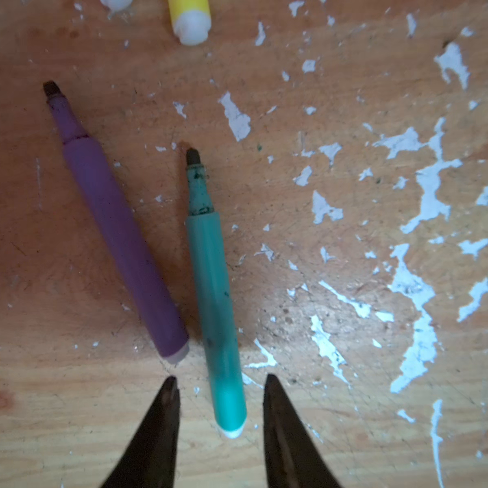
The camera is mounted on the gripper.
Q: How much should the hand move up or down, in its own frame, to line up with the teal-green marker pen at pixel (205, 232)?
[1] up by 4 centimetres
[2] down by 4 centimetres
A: [1]
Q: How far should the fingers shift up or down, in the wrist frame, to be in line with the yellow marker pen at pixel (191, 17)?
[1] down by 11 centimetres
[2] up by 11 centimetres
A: [2]
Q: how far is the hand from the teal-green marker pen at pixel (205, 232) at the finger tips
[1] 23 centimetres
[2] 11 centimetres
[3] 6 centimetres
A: [3]
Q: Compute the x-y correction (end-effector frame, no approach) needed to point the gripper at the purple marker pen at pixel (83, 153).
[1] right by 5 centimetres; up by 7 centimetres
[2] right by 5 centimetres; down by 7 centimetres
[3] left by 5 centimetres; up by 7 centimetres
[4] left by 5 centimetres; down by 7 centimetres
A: [3]
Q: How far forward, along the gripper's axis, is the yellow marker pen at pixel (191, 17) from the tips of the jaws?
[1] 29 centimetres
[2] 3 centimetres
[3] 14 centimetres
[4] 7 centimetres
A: [4]
